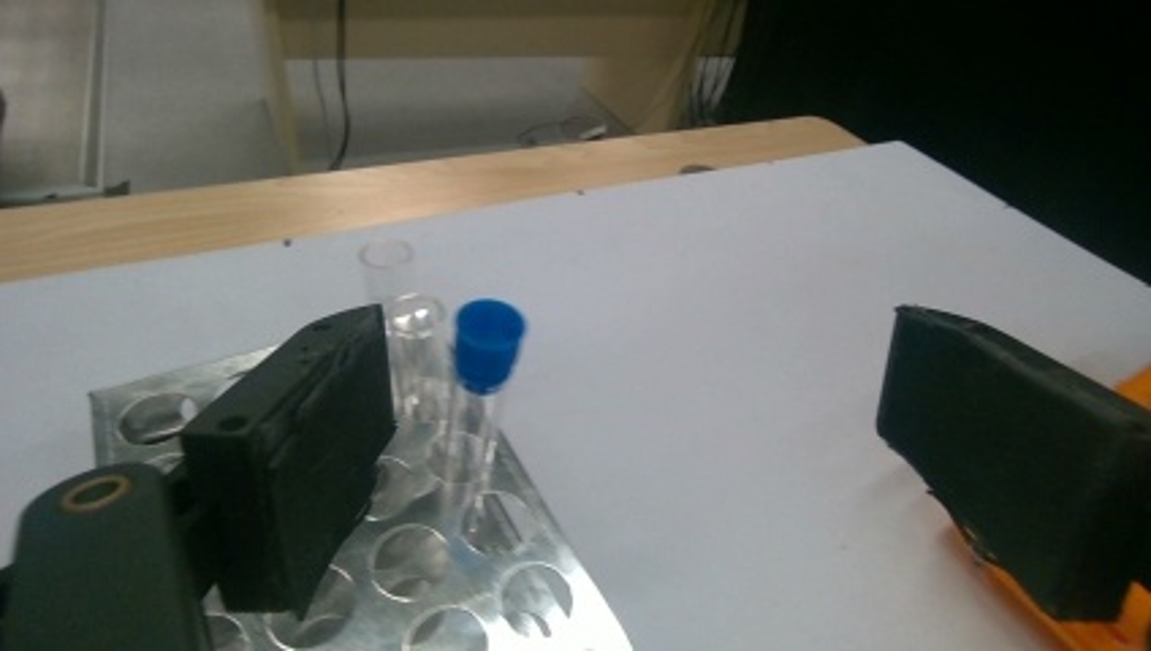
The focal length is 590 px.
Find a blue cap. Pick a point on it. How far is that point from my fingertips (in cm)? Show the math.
Where the fingertips would meet: at (628, 358), depth ≈ 11.2 cm
Blue cap: at (489, 321), depth ≈ 13.5 cm
Ahead = object depth - fingertip depth = 13.5 - 11.2 = 2.3 cm
Right of the fingertips ≈ -3.0 cm
Down from the fingertips ≈ -0.7 cm
Distance = sqrt(ahead^2 + right^2 + down^2) = sqrt(2.3^2 + (-3.0)^2 + (-0.7)^2) = 3.8 cm
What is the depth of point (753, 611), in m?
0.23
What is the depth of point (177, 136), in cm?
163.3
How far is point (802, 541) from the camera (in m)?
0.25
